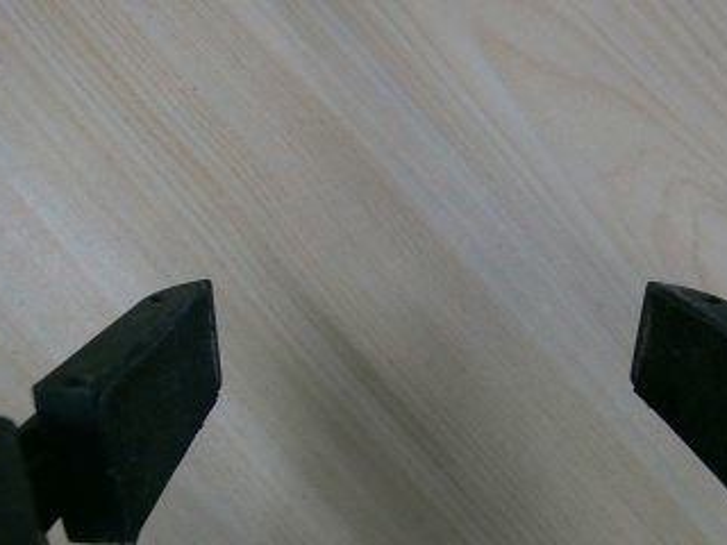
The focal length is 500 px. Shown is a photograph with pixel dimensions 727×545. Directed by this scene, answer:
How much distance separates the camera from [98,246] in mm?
135

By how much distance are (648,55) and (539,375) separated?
0.109 meters

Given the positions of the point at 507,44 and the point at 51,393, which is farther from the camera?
the point at 507,44

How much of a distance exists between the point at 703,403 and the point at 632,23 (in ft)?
0.437

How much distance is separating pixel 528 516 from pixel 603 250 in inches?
3.13

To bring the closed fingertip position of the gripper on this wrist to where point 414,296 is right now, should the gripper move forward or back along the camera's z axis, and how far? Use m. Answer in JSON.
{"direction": "forward", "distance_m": 0.028}

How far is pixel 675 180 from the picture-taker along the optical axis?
5.90 inches

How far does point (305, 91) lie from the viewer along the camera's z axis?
14.4cm

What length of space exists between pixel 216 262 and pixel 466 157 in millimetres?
78

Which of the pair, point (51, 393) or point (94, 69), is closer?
point (51, 393)

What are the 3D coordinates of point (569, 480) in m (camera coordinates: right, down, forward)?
(0.058, 0.059, 0.136)

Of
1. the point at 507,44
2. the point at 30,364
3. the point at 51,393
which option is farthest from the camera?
the point at 507,44

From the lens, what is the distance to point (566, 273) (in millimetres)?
144

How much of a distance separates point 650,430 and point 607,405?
0.049 feet

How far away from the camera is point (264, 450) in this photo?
13.2 cm

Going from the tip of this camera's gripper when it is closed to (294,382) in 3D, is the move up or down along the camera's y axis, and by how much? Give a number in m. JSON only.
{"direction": "down", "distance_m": 0.023}

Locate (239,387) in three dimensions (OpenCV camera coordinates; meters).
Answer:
(-0.033, 0.031, 0.133)

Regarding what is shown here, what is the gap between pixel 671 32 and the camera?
0.156 metres

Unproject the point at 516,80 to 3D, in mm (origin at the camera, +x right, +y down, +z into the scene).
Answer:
(47, -59, 150)

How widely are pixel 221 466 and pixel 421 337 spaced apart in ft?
0.207

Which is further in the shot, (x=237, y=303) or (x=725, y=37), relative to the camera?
(x=725, y=37)

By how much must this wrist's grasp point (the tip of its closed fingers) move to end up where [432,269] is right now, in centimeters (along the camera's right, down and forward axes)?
(0.7, -0.7, 2.9)

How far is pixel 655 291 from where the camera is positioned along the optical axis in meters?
0.086

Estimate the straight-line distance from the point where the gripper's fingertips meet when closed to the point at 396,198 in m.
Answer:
0.041

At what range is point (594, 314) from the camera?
5.62 inches

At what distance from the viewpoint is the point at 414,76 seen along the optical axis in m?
0.148

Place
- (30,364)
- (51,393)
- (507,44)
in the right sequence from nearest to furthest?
(51,393), (30,364), (507,44)
